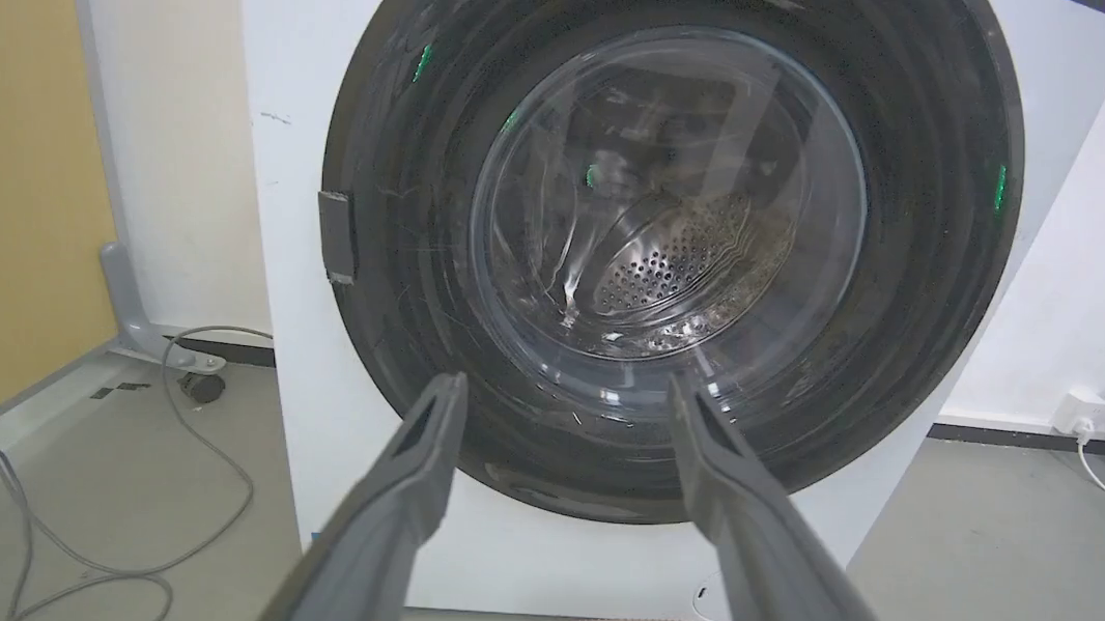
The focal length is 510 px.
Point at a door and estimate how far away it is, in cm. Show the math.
Location: (934, 255)
Edge pixels: (324, 260), (1004, 260)
Apparent span = 1004 − 324 = 680 px
Actual span ≈ 48.5 cm
Depth = focal length × actual span / apparent span = 510 × 48.5 / 680 = 36.4 cm
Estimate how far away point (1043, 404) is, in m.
1.139
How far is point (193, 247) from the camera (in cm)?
88.6
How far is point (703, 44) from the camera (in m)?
0.342
